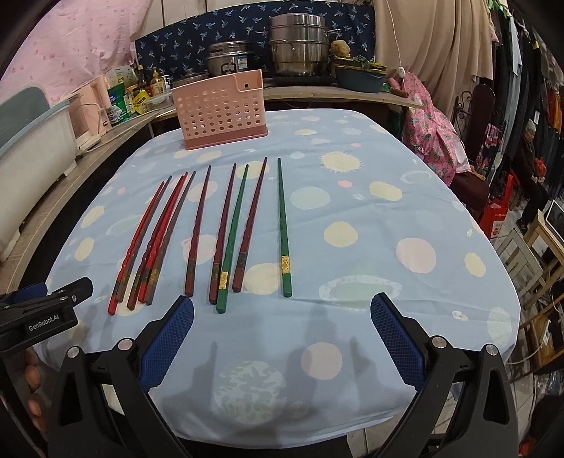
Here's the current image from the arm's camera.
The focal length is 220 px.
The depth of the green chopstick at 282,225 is 232 mm.
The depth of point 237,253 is 215 mm.
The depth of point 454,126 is 936 mm.
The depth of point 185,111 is 359 mm.
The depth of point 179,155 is 399 mm.
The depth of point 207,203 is 274 mm.
